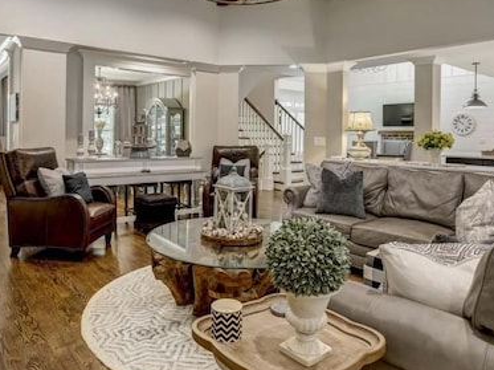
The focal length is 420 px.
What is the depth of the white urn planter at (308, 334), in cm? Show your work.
Opposite edges: (305, 295), (306, 366)
Physical size ≈ 22.0 cm
Size in pixels = √((306 − 305)² + (366 − 295)²) = 71 px
Distance = focal length × physical size ÷ size in pixels = 420 × 22.0 ÷ 71 = 130.1 cm
